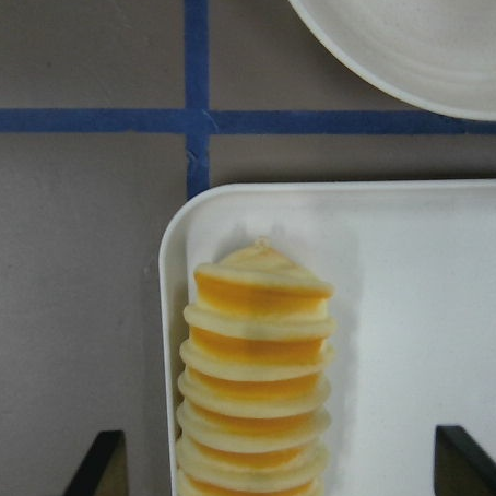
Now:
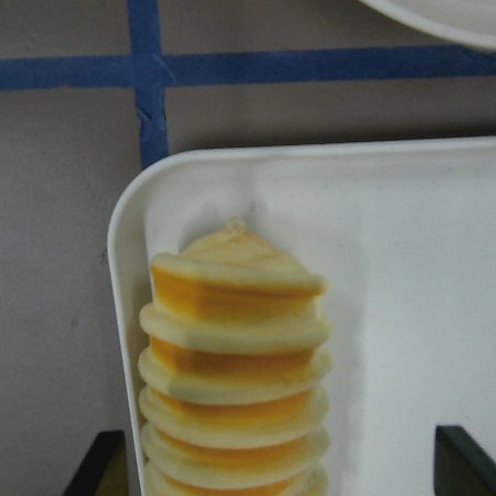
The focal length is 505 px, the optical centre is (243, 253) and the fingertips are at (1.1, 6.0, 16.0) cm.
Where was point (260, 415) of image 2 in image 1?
[280, 390]
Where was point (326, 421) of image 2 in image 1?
[328, 402]
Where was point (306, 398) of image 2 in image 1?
[315, 379]
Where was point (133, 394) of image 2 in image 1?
[171, 379]
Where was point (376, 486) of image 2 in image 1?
[366, 465]
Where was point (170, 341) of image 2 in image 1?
[212, 330]
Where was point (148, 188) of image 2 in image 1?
[192, 213]
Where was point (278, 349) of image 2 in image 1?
[296, 336]
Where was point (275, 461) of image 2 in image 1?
[290, 430]
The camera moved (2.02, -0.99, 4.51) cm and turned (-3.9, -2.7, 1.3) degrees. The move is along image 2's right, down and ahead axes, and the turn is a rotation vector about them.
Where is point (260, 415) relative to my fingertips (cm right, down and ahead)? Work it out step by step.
Match in image 1: (280, 390)
Lens distortion: small
Corrected for the turn = (280, 390) rotated by (3.9, 2.7, -1.3) degrees = (306, 353)
Parallax in y = 353 - 415 = -62 px
Pixels from centre = 353 - 253 = 100 px
Depth = (focal length * move down - pixels from centre * move ahead) / parallax = (505 * (-0.99) - 100 * 4.51) / (-62) = (-499.95 - 451) / (-62) = -950.95 / (-62) = 15.3 cm
Right of the camera = (x - centre x) * depth / focal length = (260 - 243) * 15.3 / 505 = 0.5 cm
Down from the camera = (y - centre y) * depth / focal length = (415 - 253) * 15.3 / 505 = 4.9 cm
Offset = (right, down, depth) - fingertips = (0.5, 4.9, 15.3) - (1.1, 6.0, 16.0) = (-0.6, -1.1, -0.7) cm
Between the fingers? maybe
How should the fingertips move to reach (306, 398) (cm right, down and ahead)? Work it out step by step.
Match in image 1: (315, 379)
Lens distortion: small
Corrected for the turn = (315, 379) rotated by (3.9, 2.7, -1.3) degrees = (341, 342)
Parallax in y = 342 - 398 = -56 px
Pixels from centre = 342 - 253 = 89 px
Depth = (focal length * move down - pixels from centre * move ahead) / parallax = (505 * (-0.99) - 89 * 4.51) / (-56) = (-499.95 - 401.39) / (-56) = -901.34 / (-56) = 16.1 cm
Right of the camera = (x - centre x) * depth / focal length = (306 - 243) * 16.1 / 505 = 2.0 cm
Down from the camera = (y - centre y) * depth / focal length = (398 - 253) * 16.1 / 505 = 4.6 cm
Offset = (right, down, depth) - fingertips = (2.0, 4.6, 16.1) - (1.1, 6.0, 16.0) = (0.9, -1.4, 0.1) cm
Between the fingers? maybe
